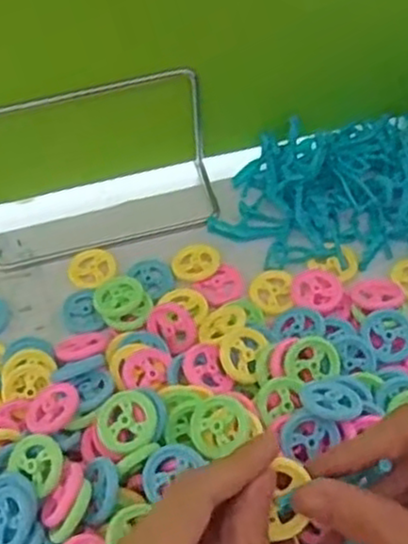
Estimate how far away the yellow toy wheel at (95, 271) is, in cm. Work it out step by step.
Edges: (67, 268), (117, 268)
Actual size ≈ 3.1 cm
Size in pixels = 117 − 67 = 50 px
Focal length ≈ 720 px
Depth = focal length × actual size ÷ size in pixels = 720 × 3.1 ÷ 50 = 44.6 cm
